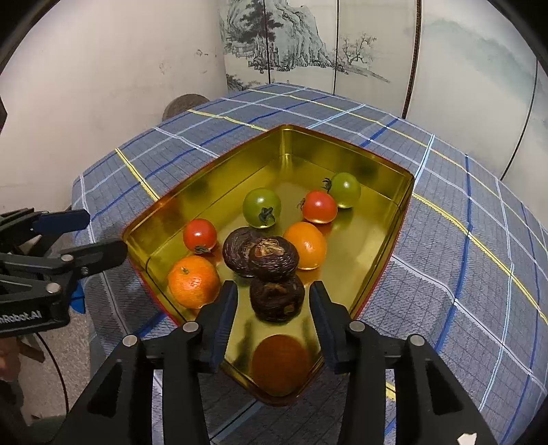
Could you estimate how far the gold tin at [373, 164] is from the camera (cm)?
20.8 centimetres

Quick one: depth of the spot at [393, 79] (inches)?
23.1 inches

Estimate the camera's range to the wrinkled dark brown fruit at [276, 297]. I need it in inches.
5.3 inches

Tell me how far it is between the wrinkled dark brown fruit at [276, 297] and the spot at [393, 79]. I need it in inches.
37.3 inches

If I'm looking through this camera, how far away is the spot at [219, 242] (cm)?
19.5 centimetres

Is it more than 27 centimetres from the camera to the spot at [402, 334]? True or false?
false

